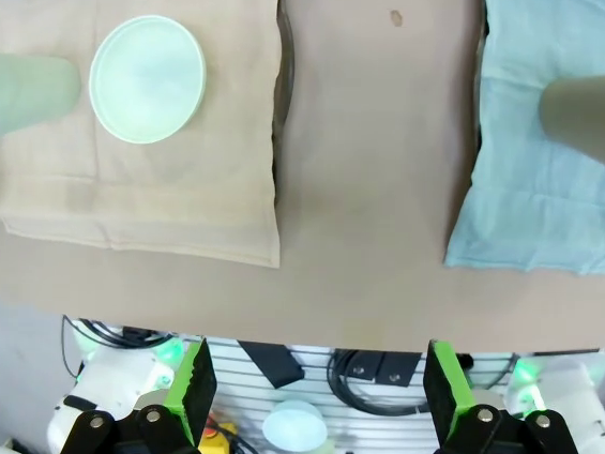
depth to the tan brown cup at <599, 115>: 8.3 inches.
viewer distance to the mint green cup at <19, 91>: 10.1 inches.
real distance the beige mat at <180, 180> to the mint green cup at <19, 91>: 7.2 inches.
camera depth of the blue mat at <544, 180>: 13.2 inches.
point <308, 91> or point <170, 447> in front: Point <170, 447>.
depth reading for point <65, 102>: 13.4 inches.
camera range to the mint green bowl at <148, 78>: 12.8 inches.
